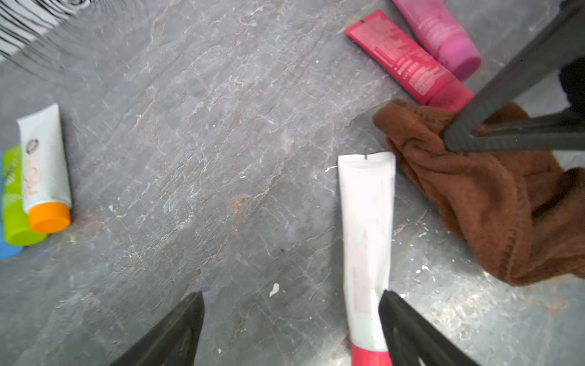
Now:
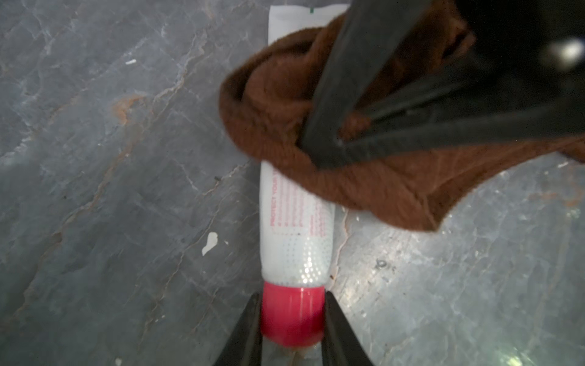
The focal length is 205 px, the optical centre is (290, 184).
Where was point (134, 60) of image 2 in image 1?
[245, 176]
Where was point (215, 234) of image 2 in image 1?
[277, 285]
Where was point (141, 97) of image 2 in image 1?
[246, 197]
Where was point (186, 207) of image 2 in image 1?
[263, 265]
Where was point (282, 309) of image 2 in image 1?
moved
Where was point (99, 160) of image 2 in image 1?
[222, 231]
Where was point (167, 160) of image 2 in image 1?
[256, 236]
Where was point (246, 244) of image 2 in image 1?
[295, 294]
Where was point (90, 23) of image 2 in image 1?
[225, 155]
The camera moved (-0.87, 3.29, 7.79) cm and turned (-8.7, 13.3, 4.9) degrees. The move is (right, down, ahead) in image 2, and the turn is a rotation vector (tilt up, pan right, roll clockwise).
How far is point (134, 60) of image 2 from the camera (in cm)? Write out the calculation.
Match in image 1: (245, 176)
Lens distortion: small, but non-square pixels can throw off triangulation
Depth ≈ 11.6 cm
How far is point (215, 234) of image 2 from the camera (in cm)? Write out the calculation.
Match in image 1: (277, 285)
Lens distortion: small, but non-square pixels can throw off triangulation
Depth ≈ 10.6 cm
